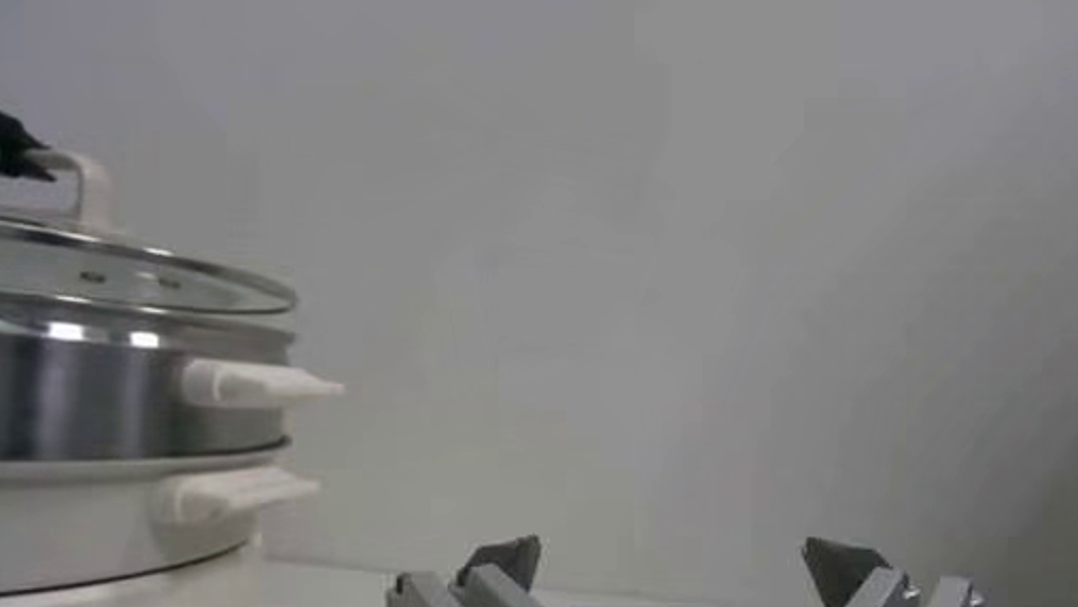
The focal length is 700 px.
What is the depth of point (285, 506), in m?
0.705
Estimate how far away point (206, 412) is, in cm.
36.6
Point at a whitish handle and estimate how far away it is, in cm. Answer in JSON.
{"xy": [202, 499], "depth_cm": 34.7}
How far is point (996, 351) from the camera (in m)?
0.717
